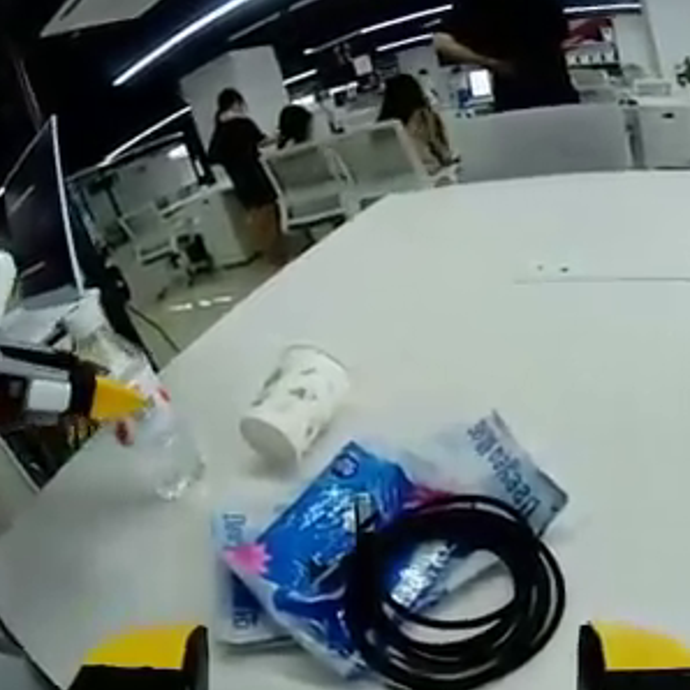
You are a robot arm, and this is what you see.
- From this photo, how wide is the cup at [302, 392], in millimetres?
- 56 millimetres
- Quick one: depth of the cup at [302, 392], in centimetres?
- 37.4 centimetres
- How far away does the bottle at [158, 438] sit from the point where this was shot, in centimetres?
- 36.1 centimetres
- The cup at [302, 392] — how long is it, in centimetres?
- 9.5 centimetres
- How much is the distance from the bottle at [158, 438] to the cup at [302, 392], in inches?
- 4.8 inches
